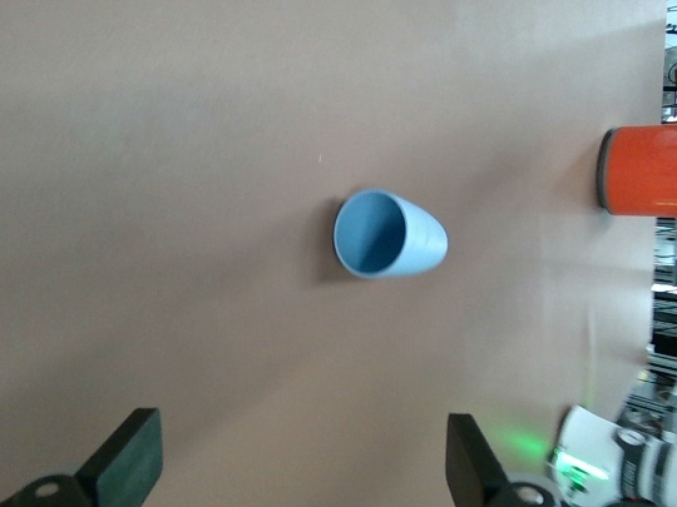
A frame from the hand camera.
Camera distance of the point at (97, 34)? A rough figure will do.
That's 29cm.
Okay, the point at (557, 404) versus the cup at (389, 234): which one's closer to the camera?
That's the cup at (389, 234).
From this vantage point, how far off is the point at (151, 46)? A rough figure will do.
Close to 31cm.
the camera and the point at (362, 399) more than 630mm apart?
No
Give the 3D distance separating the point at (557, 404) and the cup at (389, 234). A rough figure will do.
The distance is about 64cm.
